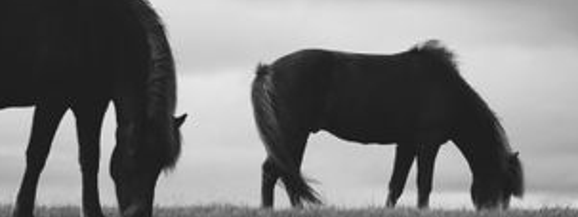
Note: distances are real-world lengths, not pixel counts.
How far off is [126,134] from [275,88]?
704 cm

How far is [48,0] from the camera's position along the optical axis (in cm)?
1417

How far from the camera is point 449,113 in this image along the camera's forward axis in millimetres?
21297

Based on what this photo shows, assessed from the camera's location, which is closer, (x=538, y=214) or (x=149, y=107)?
(x=149, y=107)

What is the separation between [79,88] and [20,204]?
1462mm

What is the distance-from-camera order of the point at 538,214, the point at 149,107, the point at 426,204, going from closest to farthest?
the point at 149,107, the point at 538,214, the point at 426,204

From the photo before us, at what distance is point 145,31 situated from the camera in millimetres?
14324

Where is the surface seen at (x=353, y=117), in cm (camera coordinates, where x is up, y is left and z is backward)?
(-14, -106, -2109)

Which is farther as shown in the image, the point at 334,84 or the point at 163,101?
the point at 334,84

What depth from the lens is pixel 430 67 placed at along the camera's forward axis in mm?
21578

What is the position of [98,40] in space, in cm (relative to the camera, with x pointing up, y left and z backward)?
(75, 210, -1422)

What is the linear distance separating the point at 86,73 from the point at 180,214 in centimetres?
311

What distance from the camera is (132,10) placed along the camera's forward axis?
14.4 meters

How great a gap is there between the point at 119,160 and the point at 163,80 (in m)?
1.02

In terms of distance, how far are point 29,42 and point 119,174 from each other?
178cm

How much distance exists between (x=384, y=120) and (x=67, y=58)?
8.18 m

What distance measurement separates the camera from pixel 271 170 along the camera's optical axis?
2024cm

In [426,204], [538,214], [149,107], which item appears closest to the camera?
[149,107]

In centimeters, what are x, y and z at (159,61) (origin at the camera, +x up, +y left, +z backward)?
(51, 142, -1412)

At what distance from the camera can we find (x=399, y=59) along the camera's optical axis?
21.6 meters

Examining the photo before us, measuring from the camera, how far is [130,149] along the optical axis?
44.5 feet

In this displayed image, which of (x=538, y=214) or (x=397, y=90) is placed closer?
(x=538, y=214)

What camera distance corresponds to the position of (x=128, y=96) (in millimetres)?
14009
